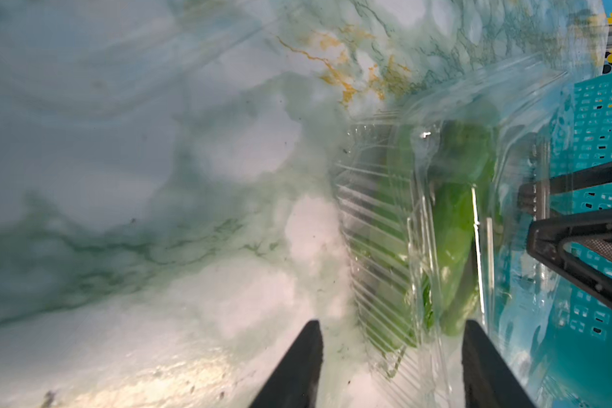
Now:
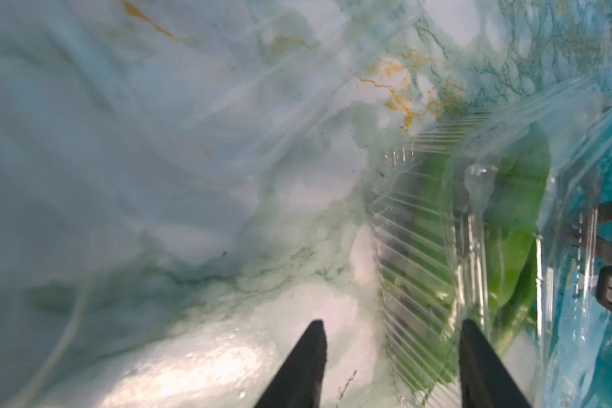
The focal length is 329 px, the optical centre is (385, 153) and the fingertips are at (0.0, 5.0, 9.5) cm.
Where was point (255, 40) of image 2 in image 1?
out of view
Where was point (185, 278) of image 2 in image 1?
[85, 245]
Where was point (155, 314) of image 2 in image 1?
[48, 282]
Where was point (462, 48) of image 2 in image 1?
[406, 27]
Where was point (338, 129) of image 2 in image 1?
[267, 99]
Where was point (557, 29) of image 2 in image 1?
[509, 19]
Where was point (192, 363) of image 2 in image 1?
[97, 336]
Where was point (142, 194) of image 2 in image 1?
[26, 149]
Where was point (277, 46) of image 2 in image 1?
[188, 3]
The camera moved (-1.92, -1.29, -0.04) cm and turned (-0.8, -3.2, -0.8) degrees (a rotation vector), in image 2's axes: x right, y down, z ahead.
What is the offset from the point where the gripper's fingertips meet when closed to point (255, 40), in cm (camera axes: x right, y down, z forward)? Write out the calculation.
Match in image 1: out of view, so can't triangulate
Depth: about 10.0 cm
Right of the camera: about -4.0 cm
Down from the camera: about -3.2 cm
From the fingertips = (right, down, depth) - fingertips = (-4.0, -3.2, 10.0) - (0.0, 5.0, 9.5) = (-4.0, -8.2, 0.5) cm
Between the fingers? no
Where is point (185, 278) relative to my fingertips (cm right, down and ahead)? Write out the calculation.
Match in image 1: (85, 245)
Lens distortion: small
Without the rotation = (85, 245) rotated by (0.8, 3.2, 0.8) degrees = (117, 232)
Shift in x = 117 - 185 = -68 px
Pixels from centre = 117 - 385 = -268 px
Depth = (focal length * move right - pixels from centre * move ahead) / shift = (329 * (-1.92) - (-268) * (-0.04)) / (-68) = (-631.68 - 10.72) / (-68) = -642.4 / (-68) = 9.4 cm
Right of the camera: about -5.8 cm
Down from the camera: about 3.4 cm
From the fingertips = (right, down, depth) - fingertips = (-5.8, 3.4, 9.4) - (0.0, 5.0, 9.5) = (-5.8, -1.6, -0.1) cm
Between the fingers? no
